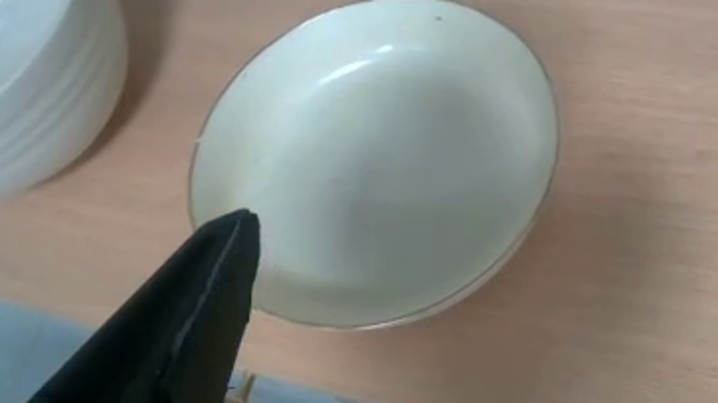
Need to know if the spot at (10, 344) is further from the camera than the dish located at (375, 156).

yes

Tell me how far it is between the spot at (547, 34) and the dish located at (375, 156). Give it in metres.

Roughly 0.090 m.

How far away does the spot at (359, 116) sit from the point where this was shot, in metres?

Around 0.282 m.

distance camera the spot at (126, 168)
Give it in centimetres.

Roughly 31.6 cm.

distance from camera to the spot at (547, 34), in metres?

Maybe 0.274 m.

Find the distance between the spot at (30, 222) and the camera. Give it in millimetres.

I'd say 321 mm.

